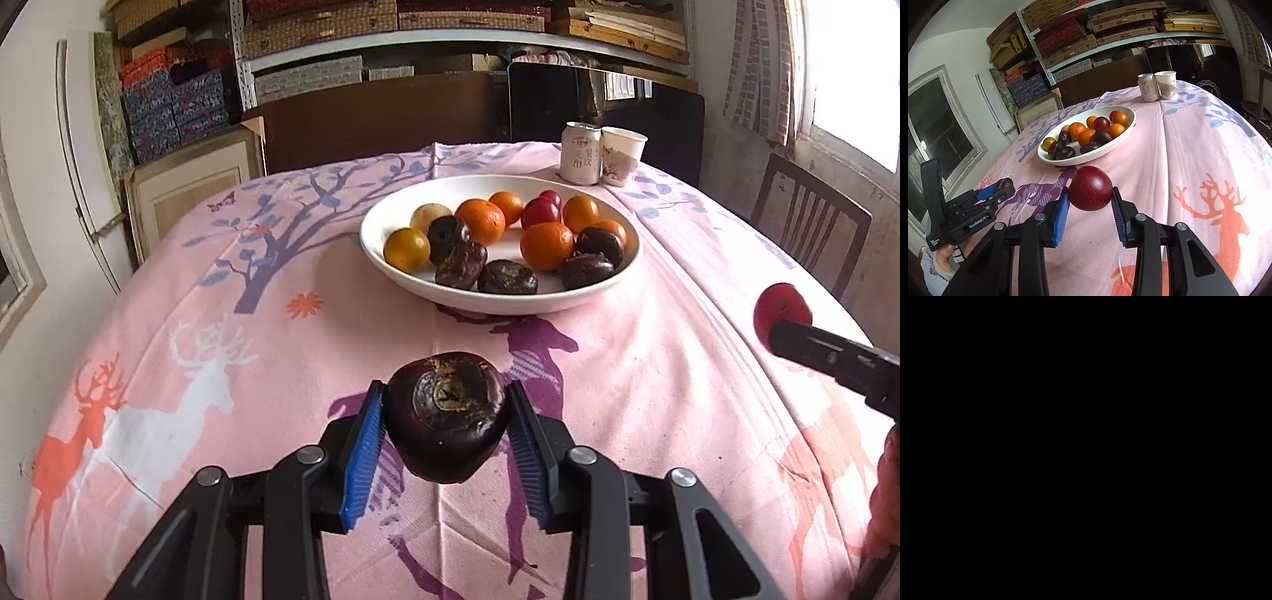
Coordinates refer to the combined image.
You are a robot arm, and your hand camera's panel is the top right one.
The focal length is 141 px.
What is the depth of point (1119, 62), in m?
0.969
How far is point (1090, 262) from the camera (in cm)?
12.4
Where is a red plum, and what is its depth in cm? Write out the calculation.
Location: (1090, 188)
Edge pixels: (1081, 210), (1101, 169)
Size in pixels = √((1101 - 1081)² + (210 - 169)²) = 46 px
Physical size ≈ 3.7 cm
Depth = focal length · physical size / size in pixels = 141 · 3.7 / 46 = 11.3 cm
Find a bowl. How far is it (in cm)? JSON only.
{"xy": [1126, 131], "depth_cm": 24.9}
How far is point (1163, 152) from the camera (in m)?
0.218
